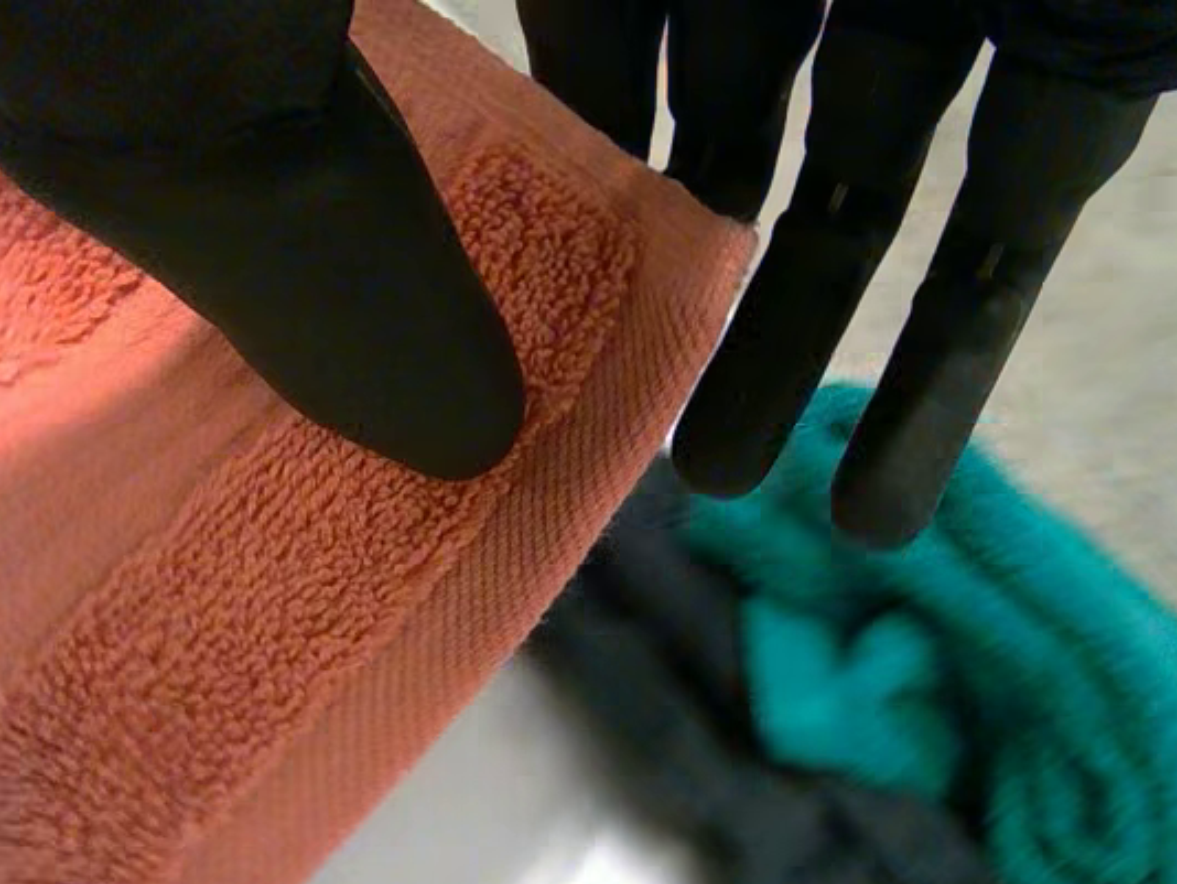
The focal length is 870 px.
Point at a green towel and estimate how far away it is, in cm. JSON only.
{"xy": [995, 660], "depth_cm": 21.0}
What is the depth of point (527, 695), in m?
0.249
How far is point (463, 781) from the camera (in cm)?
21.8
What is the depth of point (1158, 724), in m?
0.188
